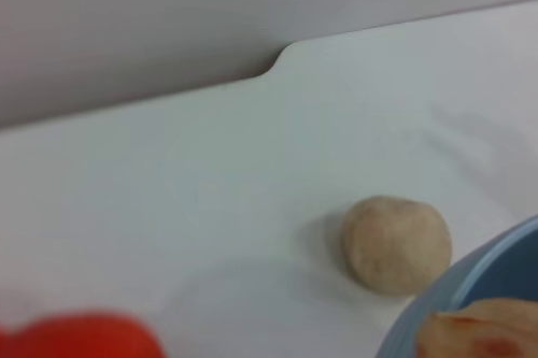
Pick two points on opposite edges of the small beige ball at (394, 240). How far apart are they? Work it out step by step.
Real size ≈ 5.3 cm
Edges: (394, 197), (394, 297)
Size in the image = 297 - 197 = 100 px
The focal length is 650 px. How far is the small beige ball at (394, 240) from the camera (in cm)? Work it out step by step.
Depth = focal length * real size / size in the image = 650 * 5.3 / 100 = 34.5 cm
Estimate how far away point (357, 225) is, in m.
0.352
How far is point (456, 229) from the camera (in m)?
0.417
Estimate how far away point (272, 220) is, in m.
0.372
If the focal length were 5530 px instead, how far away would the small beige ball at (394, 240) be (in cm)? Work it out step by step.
Depth = focal length * real size / size in the image = 5530 * 5.3 / 100 = 293.1 cm
